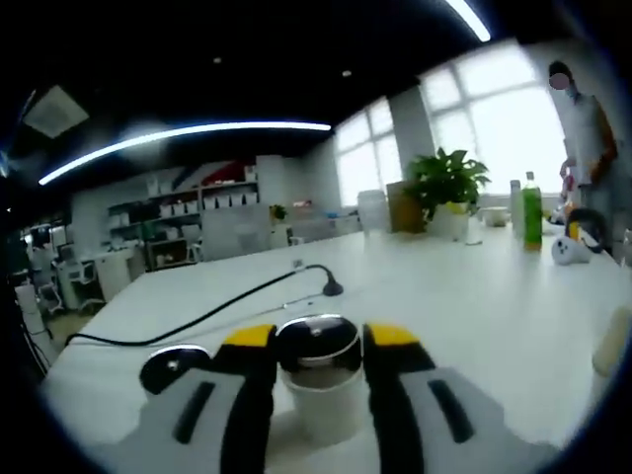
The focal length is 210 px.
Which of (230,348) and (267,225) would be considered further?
(267,225)

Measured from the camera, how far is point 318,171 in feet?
16.341

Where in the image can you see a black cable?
(197, 318)

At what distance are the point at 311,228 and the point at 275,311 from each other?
190.7 cm

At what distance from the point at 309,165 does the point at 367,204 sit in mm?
4760

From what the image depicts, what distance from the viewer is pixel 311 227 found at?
7.245ft

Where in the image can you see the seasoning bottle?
(325, 400)

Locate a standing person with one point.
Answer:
(585, 138)

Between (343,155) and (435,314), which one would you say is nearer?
(435,314)

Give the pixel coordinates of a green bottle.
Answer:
(531,209)

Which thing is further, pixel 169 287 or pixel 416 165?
pixel 416 165

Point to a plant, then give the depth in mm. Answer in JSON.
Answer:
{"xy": [449, 183], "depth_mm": 675}

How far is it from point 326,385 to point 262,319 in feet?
0.746

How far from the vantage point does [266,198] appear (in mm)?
4930

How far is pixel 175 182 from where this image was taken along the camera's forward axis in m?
4.009

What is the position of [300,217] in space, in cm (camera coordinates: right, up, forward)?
(-23.5, 18.9, 233.5)

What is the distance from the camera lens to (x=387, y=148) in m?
3.011

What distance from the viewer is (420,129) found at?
92.44 inches

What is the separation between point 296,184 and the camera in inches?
212.52

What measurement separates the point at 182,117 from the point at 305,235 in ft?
9.919

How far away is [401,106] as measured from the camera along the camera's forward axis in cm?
248.7

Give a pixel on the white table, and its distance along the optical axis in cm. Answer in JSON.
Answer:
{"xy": [474, 296], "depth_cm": 23.9}

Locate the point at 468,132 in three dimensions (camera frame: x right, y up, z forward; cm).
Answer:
(173.1, 119.3, 174.5)
